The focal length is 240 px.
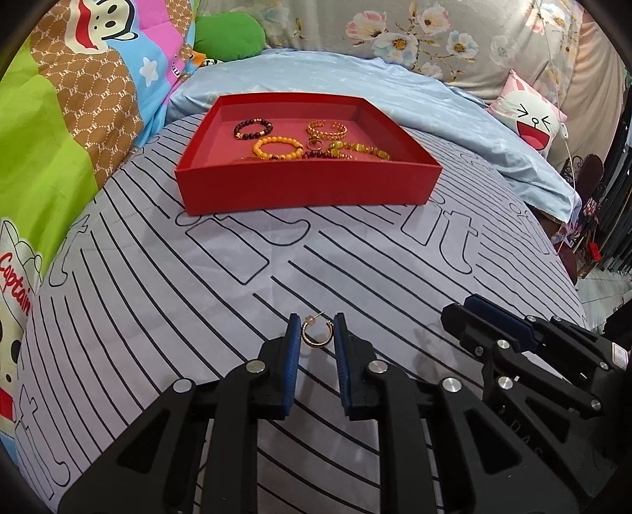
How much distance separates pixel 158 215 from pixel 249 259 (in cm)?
11.0

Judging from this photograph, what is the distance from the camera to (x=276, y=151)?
27.9cm

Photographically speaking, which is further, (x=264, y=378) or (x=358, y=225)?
(x=358, y=225)

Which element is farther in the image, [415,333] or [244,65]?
[244,65]

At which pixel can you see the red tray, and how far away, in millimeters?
[304,190], 200 millimeters

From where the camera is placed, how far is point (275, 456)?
0.10 metres

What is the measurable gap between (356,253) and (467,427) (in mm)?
154

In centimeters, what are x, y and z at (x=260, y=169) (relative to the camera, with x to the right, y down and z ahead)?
(-4.2, -6.7, 17.4)

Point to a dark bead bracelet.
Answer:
[253, 129]

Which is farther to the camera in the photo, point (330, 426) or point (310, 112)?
point (310, 112)

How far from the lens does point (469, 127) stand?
1.464ft

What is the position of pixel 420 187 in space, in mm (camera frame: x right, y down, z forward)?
(103, -69, 218)

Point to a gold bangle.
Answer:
[327, 129]

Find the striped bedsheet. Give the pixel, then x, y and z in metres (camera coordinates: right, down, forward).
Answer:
(166, 301), at (-0.105, 0.031, 0.146)

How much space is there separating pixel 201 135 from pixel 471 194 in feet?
1.16

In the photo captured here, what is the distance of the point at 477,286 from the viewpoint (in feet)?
0.60

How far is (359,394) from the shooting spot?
69 mm

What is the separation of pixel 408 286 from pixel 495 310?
0.07 m

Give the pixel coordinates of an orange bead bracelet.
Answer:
(277, 147)

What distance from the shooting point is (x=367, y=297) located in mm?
168

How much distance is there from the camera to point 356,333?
0.15 metres

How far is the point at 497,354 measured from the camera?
0.253 ft
